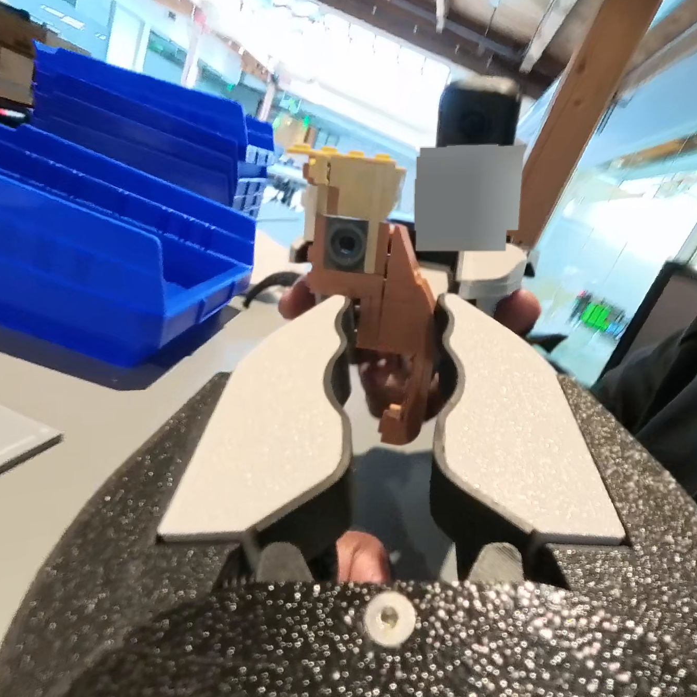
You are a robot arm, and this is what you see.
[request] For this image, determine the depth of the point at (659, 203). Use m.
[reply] 3.531 m
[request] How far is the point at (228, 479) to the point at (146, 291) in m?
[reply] 0.251 m
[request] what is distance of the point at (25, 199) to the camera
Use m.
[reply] 0.272 m
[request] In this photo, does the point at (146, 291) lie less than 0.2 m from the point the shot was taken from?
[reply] No
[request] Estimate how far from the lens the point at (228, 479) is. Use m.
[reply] 0.073 m
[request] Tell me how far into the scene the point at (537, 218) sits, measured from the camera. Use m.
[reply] 1.538 m
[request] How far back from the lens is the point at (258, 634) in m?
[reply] 0.050 m
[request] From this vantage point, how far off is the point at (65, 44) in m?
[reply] 2.239 m
